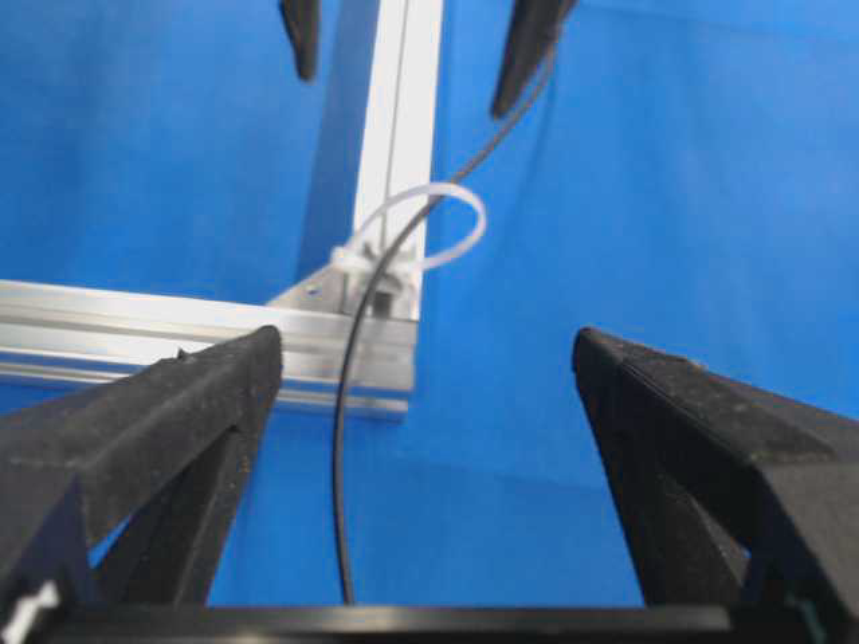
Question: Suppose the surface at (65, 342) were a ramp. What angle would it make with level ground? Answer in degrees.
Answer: 11

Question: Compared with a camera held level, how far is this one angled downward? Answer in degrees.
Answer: 58

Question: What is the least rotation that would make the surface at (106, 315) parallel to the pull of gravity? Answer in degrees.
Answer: 73

